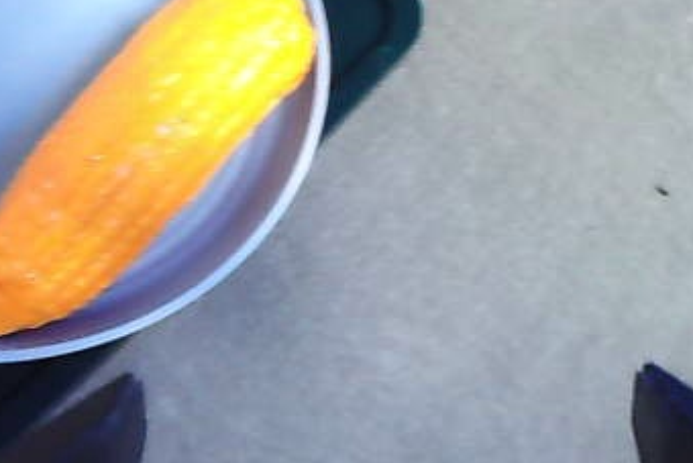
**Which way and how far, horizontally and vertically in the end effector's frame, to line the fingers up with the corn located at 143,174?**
73 mm to the left, 23 mm down

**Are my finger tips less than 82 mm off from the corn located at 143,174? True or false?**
false

